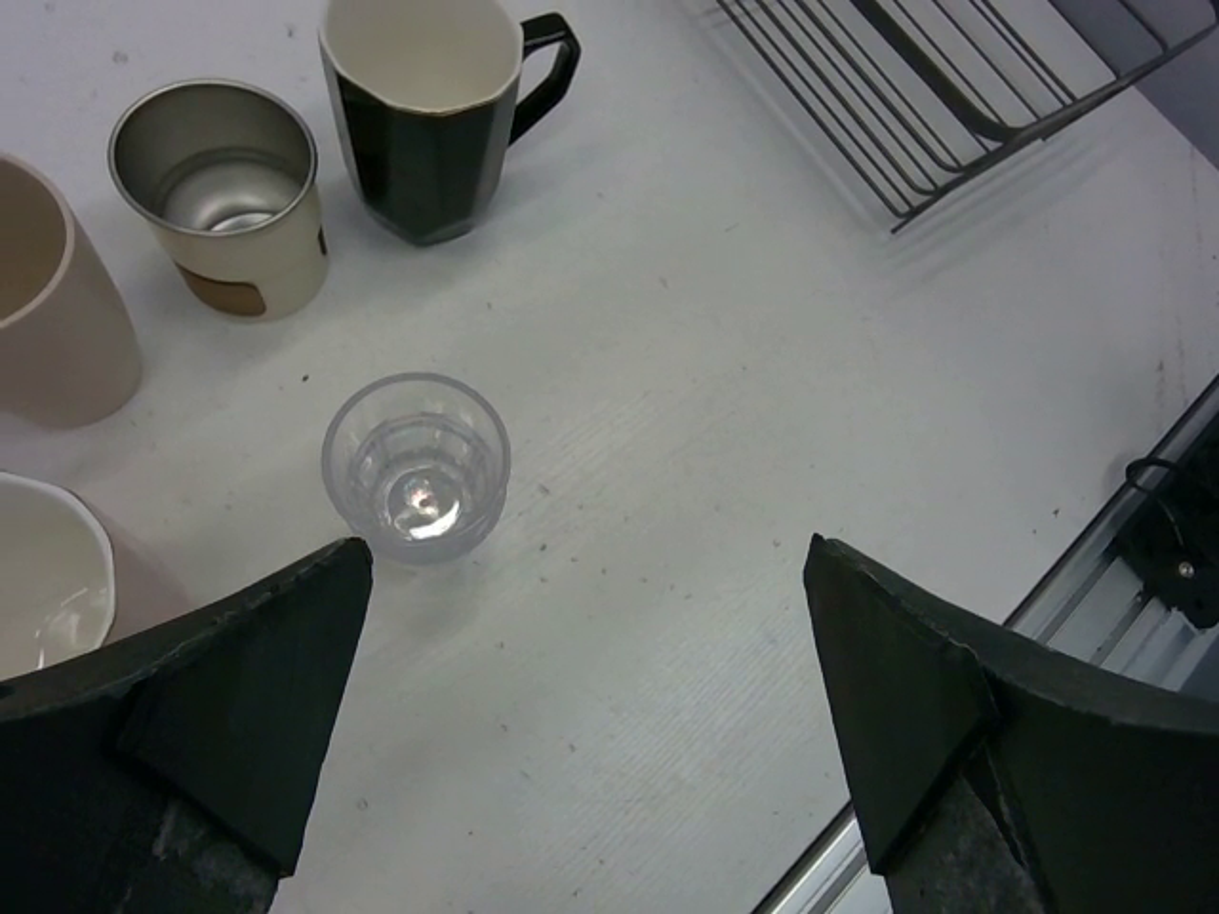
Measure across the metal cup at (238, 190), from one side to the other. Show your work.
True size ≈ 7.6 cm
Edges: (163, 245), (311, 137)
Size in the image = √((311 - 163)² + (245 - 137)²) = 183 px
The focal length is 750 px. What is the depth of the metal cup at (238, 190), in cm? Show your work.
Depth = focal length × true size / size in the image = 750 × 7.6 / 183 = 31.1 cm
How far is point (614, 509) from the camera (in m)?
0.377
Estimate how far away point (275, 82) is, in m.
0.408
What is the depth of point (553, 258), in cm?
41.5
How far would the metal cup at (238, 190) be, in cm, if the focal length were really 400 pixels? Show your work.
Depth = focal length × true size / size in the image = 400 × 7.6 / 183 = 16.6 cm
